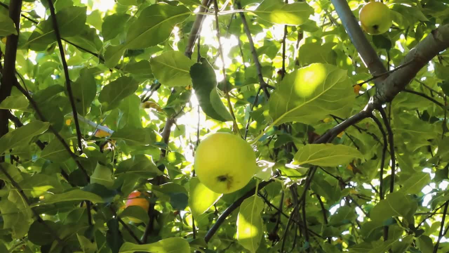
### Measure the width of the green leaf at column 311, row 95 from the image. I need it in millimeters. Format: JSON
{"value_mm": 56}

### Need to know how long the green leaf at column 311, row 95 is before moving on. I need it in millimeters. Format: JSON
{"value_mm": 89}

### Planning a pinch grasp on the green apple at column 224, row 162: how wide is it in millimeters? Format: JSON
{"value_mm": 64}

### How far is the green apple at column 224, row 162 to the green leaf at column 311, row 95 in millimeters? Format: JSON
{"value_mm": 117}

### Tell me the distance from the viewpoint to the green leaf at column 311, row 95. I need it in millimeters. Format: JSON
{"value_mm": 624}

